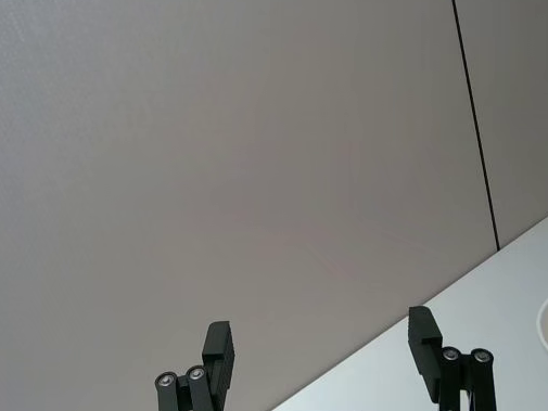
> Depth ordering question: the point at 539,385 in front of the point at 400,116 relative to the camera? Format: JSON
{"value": true}
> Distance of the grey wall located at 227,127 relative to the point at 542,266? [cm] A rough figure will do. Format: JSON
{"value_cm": 36}
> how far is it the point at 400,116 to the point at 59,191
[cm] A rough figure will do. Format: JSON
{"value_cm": 29}
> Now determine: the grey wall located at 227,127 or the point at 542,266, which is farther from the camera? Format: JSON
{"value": "point at 542,266"}
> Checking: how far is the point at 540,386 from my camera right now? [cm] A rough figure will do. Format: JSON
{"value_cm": 31}
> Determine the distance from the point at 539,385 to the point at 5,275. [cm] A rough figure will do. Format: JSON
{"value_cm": 38}
